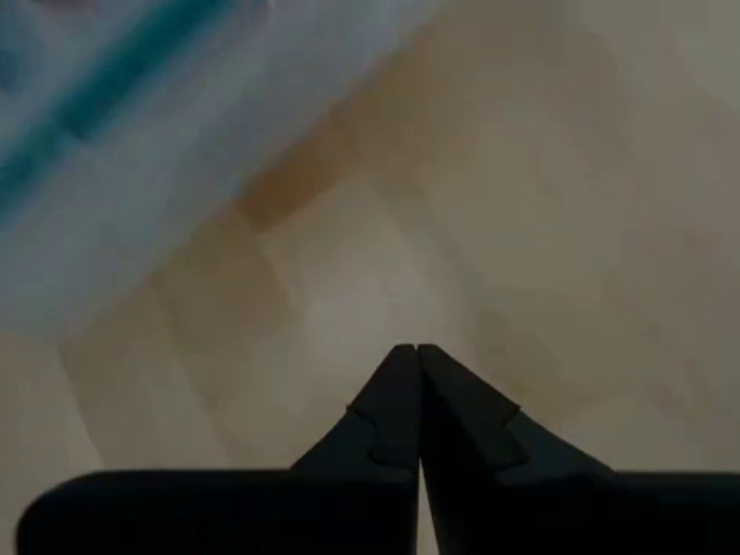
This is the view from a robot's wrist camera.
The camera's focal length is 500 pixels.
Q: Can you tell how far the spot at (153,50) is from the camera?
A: 18.6 centimetres
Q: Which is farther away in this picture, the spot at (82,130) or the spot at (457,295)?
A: The spot at (82,130)
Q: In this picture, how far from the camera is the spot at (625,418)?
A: 13.4 centimetres
